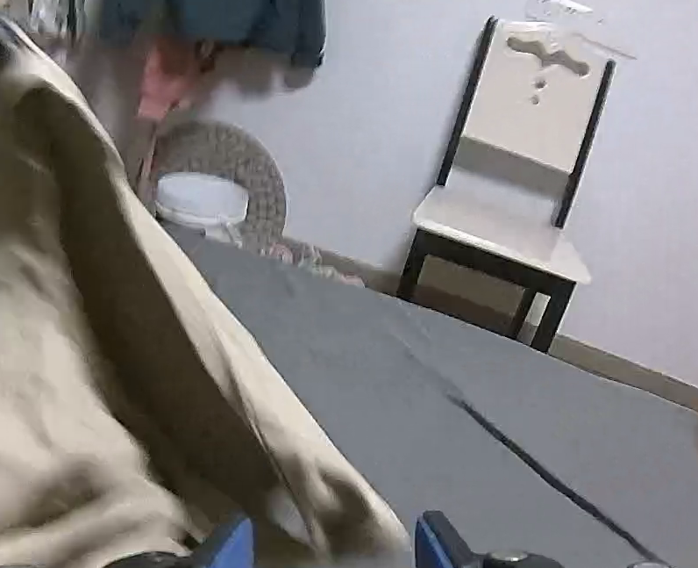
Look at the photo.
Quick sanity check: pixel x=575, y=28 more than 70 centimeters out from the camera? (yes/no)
Yes
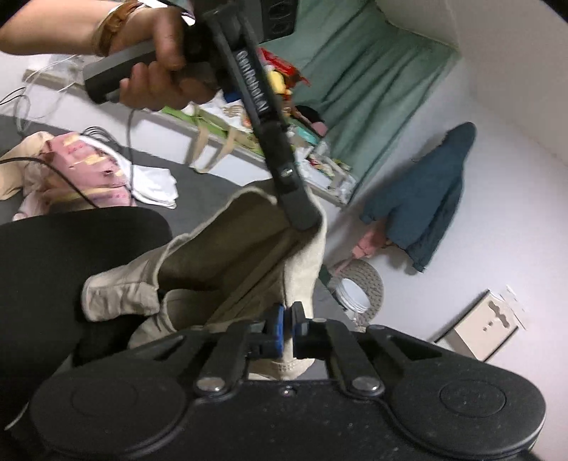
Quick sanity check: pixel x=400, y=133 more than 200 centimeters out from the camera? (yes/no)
No
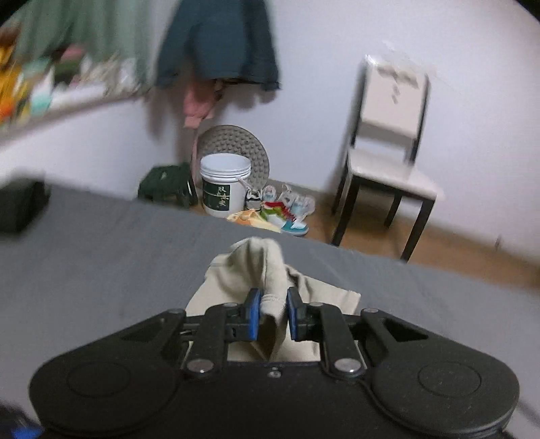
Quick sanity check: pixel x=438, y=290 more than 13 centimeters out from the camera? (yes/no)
Yes
